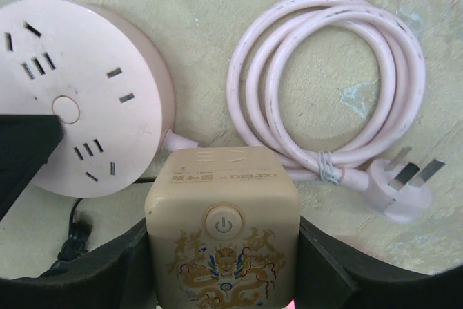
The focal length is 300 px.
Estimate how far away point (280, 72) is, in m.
0.162
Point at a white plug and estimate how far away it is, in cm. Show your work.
Position in the image: (397, 193)
Opposite edges: (367, 169), (432, 198)
Size in the image = sqrt((432 - 367)^2 + (198 - 169)^2) = 71 px
Real size ≈ 4.4 cm
Distance from the camera = focal length * real size / size in the image = 300 * 4.4 / 71 = 18.6 cm
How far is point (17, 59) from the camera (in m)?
0.141
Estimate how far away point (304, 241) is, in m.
0.110
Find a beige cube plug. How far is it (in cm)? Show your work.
Position in the image: (223, 200)
Opposite edges: (148, 233), (299, 227)
Size in the image = sqrt((299 - 148)^2 + (233 - 227)^2) = 151 px
Real size ≈ 5.4 cm
Distance from the camera = focal length * real size / size in the image = 300 * 5.4 / 151 = 10.7 cm
